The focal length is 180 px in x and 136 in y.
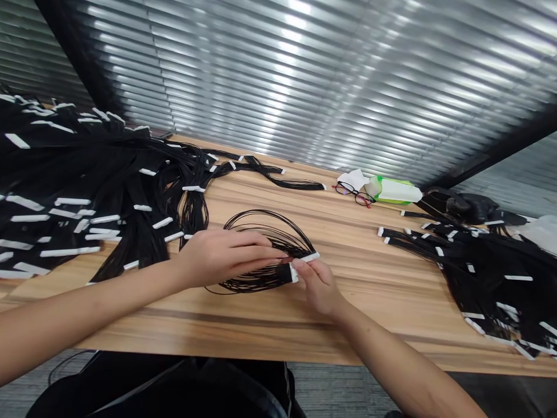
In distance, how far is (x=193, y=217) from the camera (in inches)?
13.98

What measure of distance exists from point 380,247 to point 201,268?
1.275ft

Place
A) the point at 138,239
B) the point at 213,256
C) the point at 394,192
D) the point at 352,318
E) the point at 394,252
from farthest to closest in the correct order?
1. the point at 394,192
2. the point at 394,252
3. the point at 138,239
4. the point at 352,318
5. the point at 213,256

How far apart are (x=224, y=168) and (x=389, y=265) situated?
1.580ft

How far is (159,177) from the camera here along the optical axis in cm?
37.6

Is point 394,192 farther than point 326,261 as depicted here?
Yes

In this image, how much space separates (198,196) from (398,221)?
521 millimetres

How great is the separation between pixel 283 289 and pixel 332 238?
0.582 ft

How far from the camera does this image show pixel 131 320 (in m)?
0.236

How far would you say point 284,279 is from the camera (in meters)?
0.228

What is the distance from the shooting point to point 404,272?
383mm

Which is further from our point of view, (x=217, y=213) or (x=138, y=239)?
(x=217, y=213)

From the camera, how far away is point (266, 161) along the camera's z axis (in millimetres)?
543

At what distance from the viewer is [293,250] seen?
236 mm

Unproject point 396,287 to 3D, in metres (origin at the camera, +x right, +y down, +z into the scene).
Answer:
(0.229, 0.202, 0.352)

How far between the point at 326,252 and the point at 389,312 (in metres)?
0.164

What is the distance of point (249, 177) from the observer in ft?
1.596

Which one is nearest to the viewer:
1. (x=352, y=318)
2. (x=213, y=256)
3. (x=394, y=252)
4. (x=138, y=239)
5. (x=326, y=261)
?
(x=213, y=256)

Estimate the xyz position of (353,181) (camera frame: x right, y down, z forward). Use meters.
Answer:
(0.226, -0.113, 0.545)

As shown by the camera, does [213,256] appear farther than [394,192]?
No

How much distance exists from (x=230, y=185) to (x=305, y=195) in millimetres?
193

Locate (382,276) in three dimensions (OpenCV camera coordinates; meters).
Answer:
(0.207, 0.179, 0.361)

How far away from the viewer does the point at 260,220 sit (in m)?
0.251
